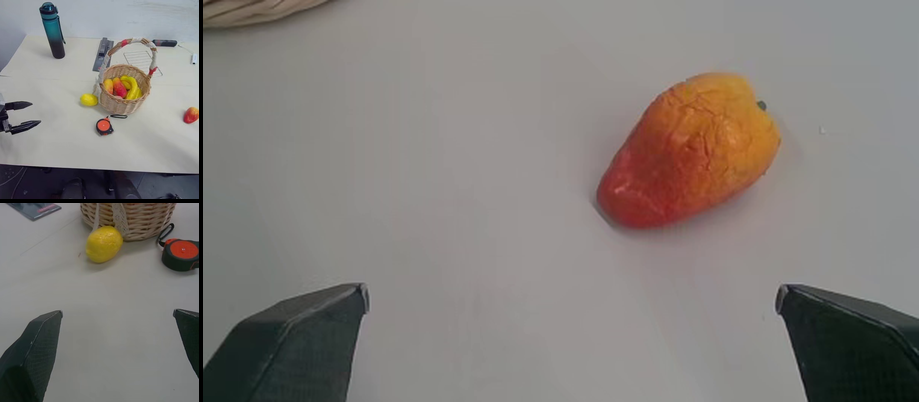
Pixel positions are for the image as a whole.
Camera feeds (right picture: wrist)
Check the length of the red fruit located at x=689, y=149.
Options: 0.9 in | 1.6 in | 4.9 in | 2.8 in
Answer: 2.8 in
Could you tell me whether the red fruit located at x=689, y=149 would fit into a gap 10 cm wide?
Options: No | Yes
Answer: Yes
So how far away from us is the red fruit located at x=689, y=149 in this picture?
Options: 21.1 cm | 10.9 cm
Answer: 21.1 cm
